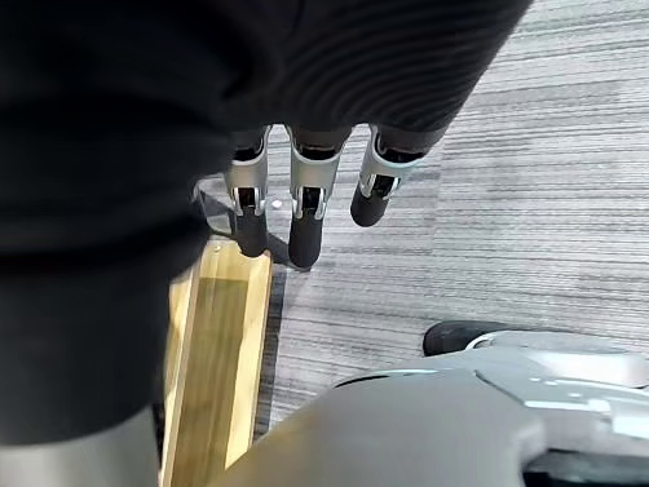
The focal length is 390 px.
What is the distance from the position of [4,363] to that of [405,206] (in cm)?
54.7

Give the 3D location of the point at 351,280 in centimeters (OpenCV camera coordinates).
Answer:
(3.7, 5.5, 56.6)

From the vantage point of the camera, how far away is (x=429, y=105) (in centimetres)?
8.2

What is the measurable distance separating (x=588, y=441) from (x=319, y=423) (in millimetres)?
75

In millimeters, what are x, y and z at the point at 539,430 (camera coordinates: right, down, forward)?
(58, 51, 109)

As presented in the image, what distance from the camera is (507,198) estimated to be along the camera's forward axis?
1.733ft

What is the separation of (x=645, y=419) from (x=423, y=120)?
0.400ft

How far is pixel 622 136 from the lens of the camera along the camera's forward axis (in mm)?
504

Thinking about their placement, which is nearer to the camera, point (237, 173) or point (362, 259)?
point (237, 173)

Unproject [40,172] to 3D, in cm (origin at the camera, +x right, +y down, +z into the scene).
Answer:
(-3.0, -0.8, 3.9)

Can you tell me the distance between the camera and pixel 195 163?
0.054m

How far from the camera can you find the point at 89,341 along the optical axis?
0.046 meters

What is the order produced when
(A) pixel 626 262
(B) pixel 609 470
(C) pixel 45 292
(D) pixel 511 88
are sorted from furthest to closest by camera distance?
(D) pixel 511 88
(A) pixel 626 262
(B) pixel 609 470
(C) pixel 45 292

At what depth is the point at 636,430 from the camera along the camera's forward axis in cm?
12.2

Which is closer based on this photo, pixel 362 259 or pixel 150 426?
pixel 150 426

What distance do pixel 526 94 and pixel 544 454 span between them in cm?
54.3

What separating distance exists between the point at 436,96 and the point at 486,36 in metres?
0.014

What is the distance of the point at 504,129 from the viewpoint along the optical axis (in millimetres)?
546

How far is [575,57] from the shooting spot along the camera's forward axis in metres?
0.538

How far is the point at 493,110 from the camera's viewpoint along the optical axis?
1.823 feet

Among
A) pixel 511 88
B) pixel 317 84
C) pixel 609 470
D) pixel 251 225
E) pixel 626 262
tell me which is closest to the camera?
pixel 317 84

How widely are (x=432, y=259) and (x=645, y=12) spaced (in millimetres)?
387

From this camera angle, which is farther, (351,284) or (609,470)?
(351,284)
